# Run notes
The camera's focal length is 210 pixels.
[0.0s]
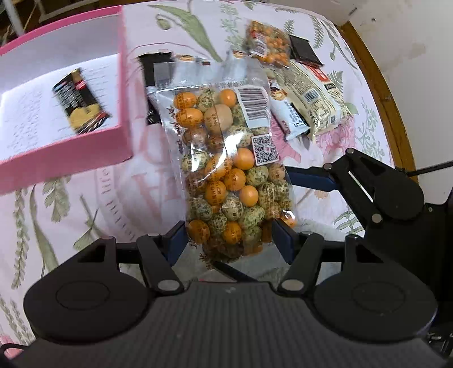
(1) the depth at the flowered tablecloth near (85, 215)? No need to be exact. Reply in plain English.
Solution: About 9 in.
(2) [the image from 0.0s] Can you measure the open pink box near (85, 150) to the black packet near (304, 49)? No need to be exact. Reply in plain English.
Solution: The distance is about 17 in.
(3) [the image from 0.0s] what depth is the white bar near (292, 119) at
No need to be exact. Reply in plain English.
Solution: Maybe 13 in.
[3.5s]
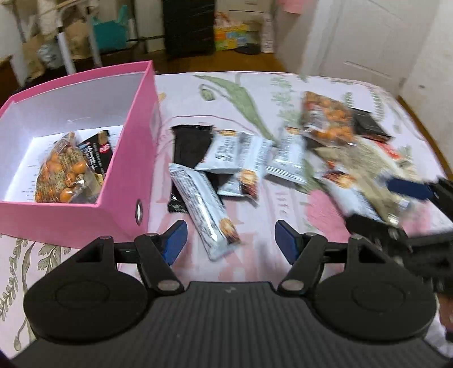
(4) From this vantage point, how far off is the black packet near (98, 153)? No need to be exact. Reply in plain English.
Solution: 10 in from the camera.
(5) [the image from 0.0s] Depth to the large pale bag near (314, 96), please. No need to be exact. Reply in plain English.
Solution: 13 in.
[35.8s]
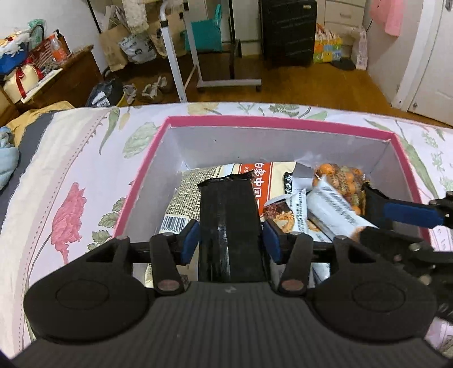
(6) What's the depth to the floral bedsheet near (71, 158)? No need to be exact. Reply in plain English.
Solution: Around 15 in.
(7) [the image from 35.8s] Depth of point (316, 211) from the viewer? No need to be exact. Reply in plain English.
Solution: Estimated at 7 in.
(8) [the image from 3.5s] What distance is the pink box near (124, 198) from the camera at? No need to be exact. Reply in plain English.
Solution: Around 6 in.
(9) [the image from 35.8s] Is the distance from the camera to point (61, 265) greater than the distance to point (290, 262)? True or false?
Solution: True.
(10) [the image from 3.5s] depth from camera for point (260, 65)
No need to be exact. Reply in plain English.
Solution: Somewhere near 53 in.
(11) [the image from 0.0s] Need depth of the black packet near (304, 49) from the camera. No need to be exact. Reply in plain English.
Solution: Depth: 14 in.
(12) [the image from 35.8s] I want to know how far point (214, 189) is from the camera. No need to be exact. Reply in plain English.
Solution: Estimated at 8 in.
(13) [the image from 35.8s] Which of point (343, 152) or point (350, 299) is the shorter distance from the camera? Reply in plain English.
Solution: point (350, 299)
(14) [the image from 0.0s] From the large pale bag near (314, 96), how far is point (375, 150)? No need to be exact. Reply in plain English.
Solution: I'd say 10 in.
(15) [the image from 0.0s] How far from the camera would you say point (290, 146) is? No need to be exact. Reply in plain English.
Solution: Somewhere near 13 in.
